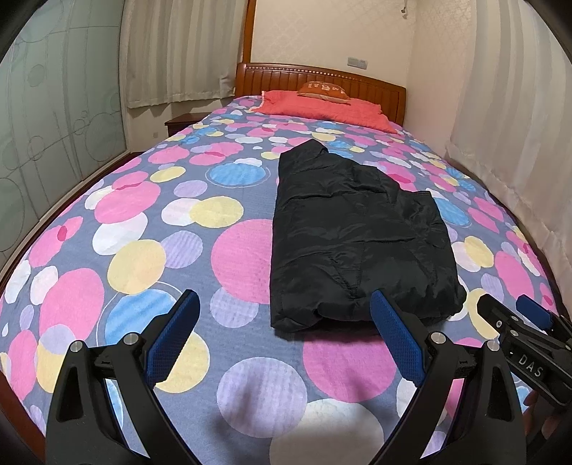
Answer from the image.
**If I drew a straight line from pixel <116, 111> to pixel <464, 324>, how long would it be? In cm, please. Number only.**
283.6

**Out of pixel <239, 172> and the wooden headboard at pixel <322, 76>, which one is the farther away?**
wooden headboard at pixel <322, 76>

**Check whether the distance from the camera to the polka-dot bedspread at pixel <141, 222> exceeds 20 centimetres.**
yes

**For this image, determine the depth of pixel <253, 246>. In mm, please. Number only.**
341

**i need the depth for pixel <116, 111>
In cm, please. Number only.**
156.4

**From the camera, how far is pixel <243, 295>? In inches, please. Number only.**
10.7

